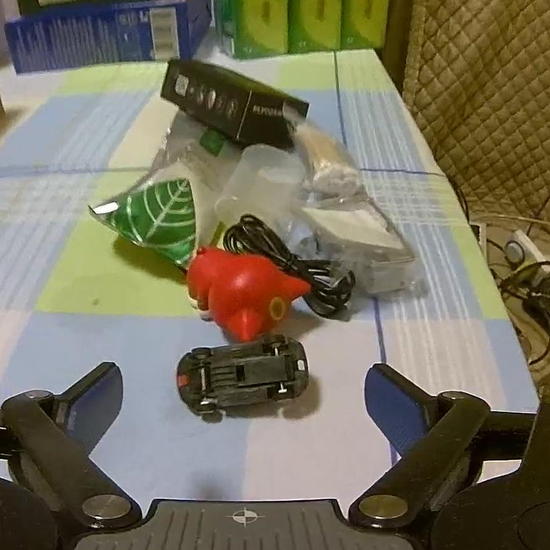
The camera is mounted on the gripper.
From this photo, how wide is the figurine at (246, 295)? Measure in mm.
around 45 mm
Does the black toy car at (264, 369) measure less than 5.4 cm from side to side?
yes
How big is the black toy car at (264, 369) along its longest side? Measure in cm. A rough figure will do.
around 7 cm
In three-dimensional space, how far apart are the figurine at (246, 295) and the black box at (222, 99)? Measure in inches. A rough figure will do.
around 8 in
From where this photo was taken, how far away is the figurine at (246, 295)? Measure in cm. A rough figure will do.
around 25 cm
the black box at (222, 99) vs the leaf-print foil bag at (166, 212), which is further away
the black box
